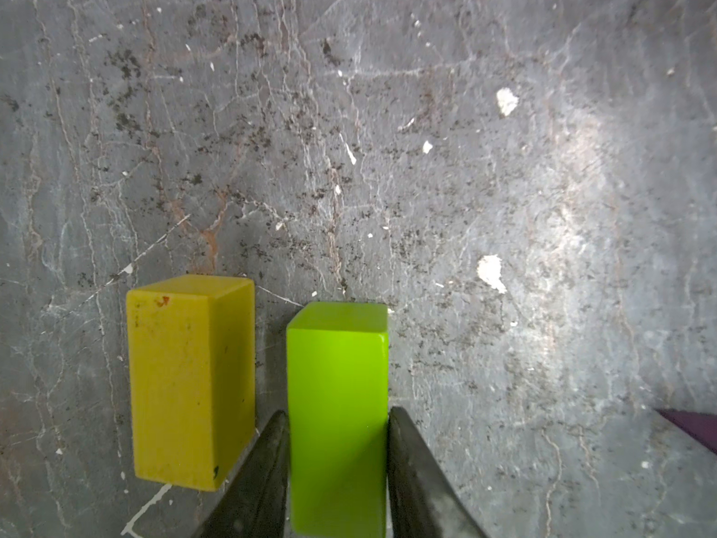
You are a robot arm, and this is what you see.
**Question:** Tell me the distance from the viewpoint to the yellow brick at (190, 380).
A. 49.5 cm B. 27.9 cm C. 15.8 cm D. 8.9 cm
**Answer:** D

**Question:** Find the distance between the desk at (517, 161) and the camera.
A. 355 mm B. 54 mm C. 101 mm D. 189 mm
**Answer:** C

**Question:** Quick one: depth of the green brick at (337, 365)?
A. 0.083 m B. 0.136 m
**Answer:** A

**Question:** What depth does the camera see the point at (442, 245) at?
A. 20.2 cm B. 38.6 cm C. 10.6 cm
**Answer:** C

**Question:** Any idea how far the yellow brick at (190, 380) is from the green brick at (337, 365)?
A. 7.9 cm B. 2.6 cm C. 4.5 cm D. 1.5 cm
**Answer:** C

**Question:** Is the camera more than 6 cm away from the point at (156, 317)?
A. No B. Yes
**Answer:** B

